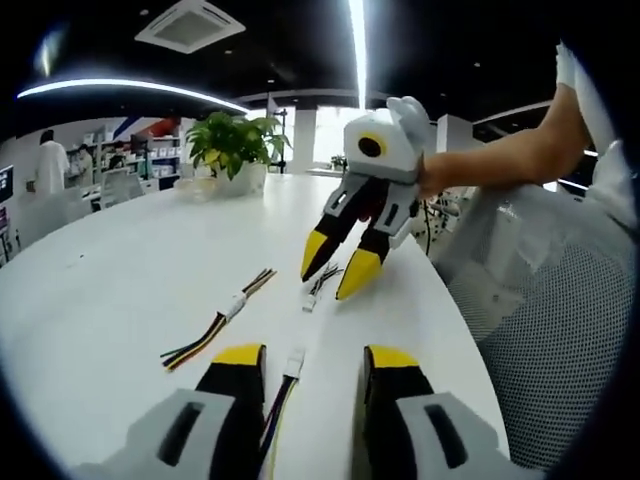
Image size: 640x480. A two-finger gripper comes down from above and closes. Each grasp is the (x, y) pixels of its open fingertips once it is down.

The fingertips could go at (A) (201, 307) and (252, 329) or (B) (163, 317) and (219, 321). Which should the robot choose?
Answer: A

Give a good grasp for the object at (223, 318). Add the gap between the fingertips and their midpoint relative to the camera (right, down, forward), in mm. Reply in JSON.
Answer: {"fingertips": [[214, 309], [242, 321]], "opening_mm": 31, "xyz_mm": [-76, 57, 164]}

